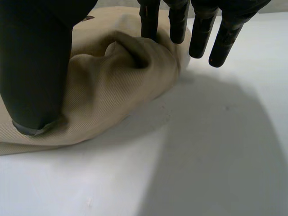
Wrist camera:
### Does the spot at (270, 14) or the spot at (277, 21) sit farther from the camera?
the spot at (270, 14)

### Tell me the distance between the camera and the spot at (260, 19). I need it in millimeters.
about 431 millimetres

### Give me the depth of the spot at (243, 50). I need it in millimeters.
about 246 millimetres

